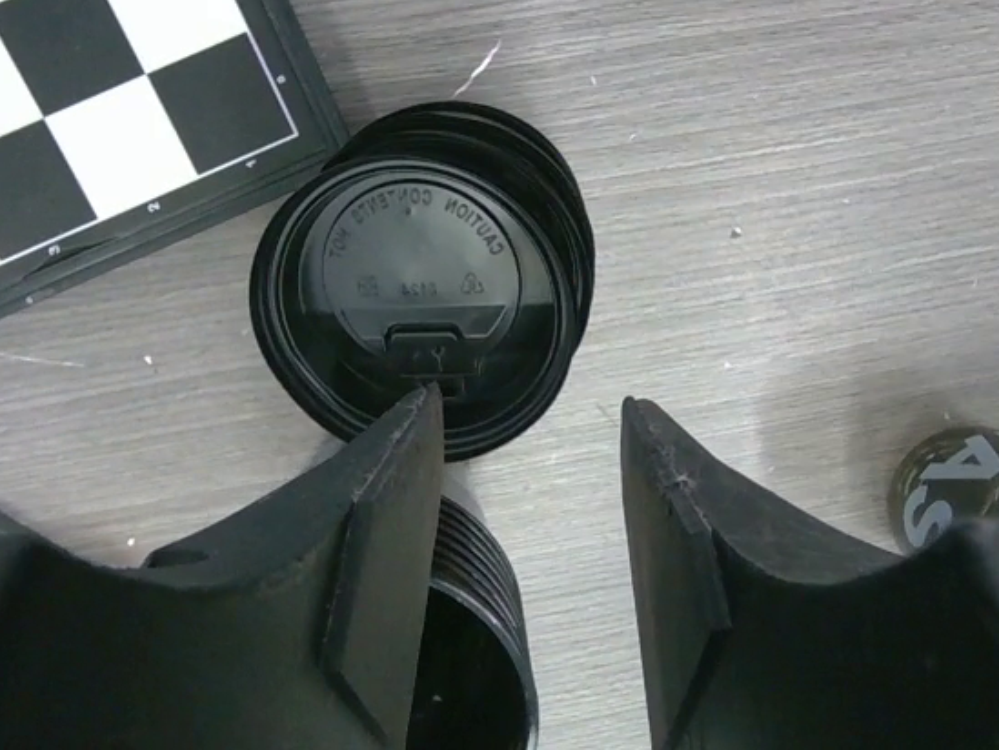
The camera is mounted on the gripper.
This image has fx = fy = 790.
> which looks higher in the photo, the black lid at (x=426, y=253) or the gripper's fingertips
the black lid at (x=426, y=253)
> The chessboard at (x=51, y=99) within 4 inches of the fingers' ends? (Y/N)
N
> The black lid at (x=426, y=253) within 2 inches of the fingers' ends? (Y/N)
N
